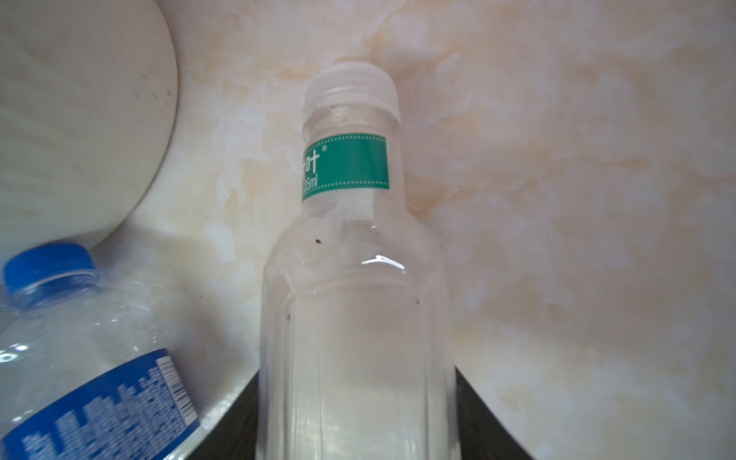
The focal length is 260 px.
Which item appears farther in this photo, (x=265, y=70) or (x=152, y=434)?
(x=265, y=70)

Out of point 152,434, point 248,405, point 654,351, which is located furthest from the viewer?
point 654,351

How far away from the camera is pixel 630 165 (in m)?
0.149

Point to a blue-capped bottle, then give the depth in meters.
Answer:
(79, 358), 0.154 meters

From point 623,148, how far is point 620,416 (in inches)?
5.42

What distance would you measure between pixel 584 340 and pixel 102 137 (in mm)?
268

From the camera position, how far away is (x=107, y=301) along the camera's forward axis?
156 mm

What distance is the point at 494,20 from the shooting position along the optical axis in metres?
0.161

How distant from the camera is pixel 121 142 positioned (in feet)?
0.440

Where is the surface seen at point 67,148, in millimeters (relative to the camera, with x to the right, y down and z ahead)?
(-127, -29, 113)

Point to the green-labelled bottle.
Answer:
(355, 279)

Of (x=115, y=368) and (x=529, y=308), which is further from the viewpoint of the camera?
(x=529, y=308)

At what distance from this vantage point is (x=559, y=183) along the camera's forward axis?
0.150m

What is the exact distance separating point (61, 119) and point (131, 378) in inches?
4.25

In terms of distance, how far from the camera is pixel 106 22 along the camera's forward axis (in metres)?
0.117

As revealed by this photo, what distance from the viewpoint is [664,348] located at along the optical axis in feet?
0.457

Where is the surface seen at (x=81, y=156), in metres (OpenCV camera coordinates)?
(-0.128, -0.027, 0.119)

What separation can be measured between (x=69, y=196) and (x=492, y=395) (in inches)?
9.28

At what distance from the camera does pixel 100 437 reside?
0.328ft
